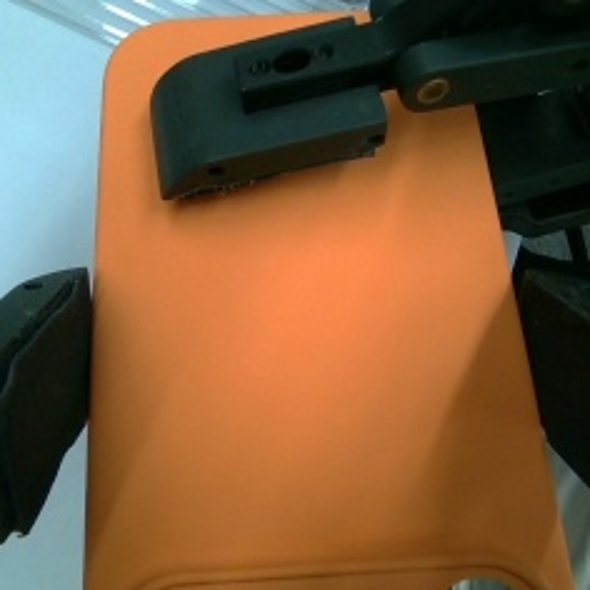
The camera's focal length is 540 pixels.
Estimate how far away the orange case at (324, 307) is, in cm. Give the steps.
Real span ≈ 6.8 cm
Edges: (96, 307), (513, 307)
Apparent span = 513 − 96 = 417 px
Depth = focal length × real span ÷ apparent span = 540 × 6.8 ÷ 417 = 8.8 cm
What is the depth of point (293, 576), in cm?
7.9
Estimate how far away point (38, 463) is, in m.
0.08
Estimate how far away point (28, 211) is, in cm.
20.9
